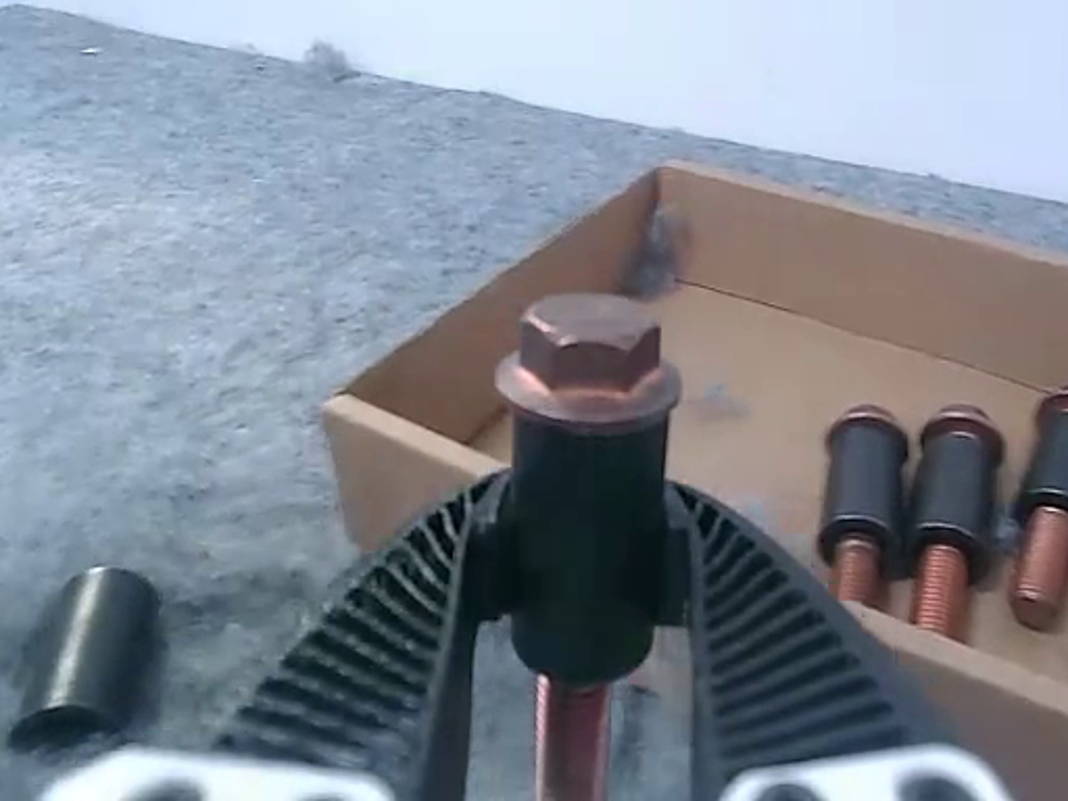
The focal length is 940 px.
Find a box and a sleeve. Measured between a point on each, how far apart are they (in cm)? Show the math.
Box: at (900, 290), depth ≈ 27.4 cm
Sleeve: at (86, 656), depth ≈ 17.4 cm
Gap in the image plane ≈ 19.0 cm
Depth gap = 27.4 − 17.4 = 10.0 cm
Total distance = √(gap in the image plane² + depth gap²) = √(19.0² + 10.0²) = 21.5 cm
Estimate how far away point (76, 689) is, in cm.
16.8
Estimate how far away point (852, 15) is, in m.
0.384
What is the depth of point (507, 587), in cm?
11.5
